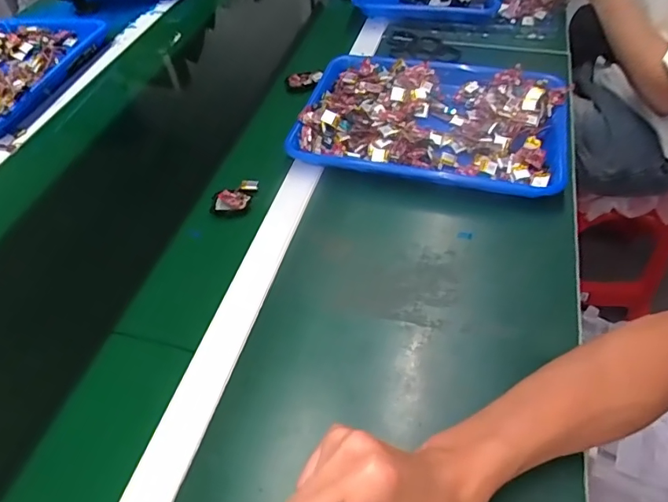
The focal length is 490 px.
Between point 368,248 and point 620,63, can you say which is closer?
point 368,248

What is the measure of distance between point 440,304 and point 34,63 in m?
0.770

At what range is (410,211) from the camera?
58.3 cm

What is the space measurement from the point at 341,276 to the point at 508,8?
2.083 ft

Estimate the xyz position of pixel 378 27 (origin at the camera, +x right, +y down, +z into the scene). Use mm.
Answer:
(77, -388, 854)

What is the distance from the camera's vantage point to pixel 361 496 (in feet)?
0.874

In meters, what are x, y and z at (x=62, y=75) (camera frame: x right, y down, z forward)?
(-0.429, -0.278, 0.779)

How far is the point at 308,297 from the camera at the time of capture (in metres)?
0.497

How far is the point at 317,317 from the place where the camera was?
484 millimetres

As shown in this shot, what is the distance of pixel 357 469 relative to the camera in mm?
276

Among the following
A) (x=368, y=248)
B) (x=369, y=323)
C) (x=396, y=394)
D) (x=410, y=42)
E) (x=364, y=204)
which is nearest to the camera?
(x=396, y=394)

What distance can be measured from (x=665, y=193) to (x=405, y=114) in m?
0.619

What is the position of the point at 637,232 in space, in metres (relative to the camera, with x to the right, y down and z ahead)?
(0.880, -0.053, 1.426)

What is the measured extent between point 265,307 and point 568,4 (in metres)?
0.758

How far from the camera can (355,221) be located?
1.868 feet

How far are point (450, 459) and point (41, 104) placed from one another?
76.1 centimetres

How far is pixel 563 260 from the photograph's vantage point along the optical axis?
0.501 metres

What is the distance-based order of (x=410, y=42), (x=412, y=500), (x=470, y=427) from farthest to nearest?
(x=410, y=42)
(x=470, y=427)
(x=412, y=500)

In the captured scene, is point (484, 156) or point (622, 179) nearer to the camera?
point (484, 156)

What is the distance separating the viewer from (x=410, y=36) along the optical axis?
82.4 centimetres

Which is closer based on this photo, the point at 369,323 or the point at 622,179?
the point at 369,323

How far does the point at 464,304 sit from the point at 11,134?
0.668 metres

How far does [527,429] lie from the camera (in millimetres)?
340
